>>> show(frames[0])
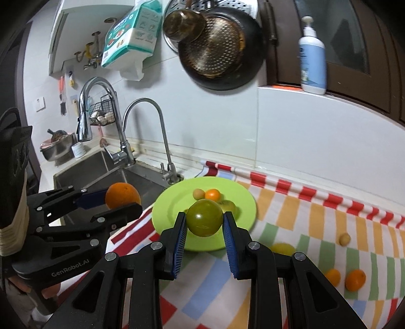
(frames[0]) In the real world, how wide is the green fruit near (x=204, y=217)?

2.8 centimetres.

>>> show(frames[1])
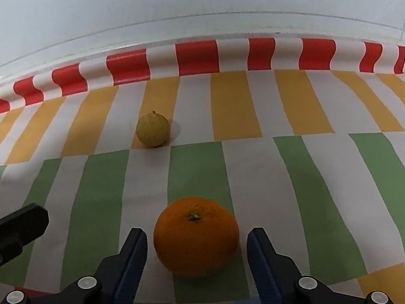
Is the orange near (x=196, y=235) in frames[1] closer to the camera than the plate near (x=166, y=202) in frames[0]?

Yep.

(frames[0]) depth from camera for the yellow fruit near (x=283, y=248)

23.4 centimetres.

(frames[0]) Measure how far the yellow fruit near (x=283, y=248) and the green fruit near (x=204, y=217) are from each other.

21.7 centimetres.

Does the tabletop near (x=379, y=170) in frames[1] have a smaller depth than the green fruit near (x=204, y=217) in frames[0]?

Nope.

